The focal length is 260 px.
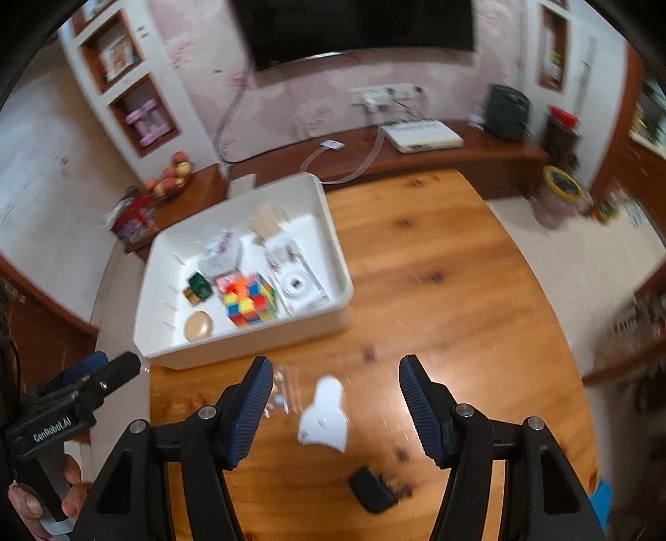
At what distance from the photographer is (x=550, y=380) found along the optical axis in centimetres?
23.1

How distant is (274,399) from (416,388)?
0.214m

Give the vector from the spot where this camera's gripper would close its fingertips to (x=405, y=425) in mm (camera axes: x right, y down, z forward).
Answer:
(75, 109, 122)

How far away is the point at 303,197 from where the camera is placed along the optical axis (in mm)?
396

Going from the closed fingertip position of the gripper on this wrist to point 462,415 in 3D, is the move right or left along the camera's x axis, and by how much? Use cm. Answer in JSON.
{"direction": "right", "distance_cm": 4.1}

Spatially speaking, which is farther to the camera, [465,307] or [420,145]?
[420,145]

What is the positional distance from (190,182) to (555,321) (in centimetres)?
134.1

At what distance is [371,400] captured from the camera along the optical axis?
273 millimetres

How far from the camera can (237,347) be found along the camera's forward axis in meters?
0.285

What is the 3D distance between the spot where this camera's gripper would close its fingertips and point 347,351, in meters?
0.180

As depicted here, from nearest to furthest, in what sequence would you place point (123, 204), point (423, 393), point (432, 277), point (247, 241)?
point (423, 393) < point (432, 277) < point (247, 241) < point (123, 204)

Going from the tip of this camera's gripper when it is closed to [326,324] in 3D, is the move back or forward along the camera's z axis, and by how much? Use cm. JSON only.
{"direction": "forward", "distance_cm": 15.6}

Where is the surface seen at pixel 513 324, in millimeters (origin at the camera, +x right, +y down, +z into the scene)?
(231, 40, 280)

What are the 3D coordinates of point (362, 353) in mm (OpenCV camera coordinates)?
(31, 71, 303)

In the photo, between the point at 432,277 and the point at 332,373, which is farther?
the point at 432,277

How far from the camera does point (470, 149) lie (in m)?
0.919

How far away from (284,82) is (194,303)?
42.05 inches

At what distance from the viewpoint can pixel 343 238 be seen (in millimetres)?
395

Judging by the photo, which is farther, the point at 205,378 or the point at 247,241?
the point at 247,241

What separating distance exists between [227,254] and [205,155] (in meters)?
0.978

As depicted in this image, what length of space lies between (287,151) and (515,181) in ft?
3.969

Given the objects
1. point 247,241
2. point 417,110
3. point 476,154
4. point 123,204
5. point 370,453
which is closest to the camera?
point 370,453

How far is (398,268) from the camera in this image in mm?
351

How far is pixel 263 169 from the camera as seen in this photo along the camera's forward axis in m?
1.072

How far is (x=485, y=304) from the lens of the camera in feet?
0.990

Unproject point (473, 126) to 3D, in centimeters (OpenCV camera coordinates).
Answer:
(73.2, -90.3, 102.2)

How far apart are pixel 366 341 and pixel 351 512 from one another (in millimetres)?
211
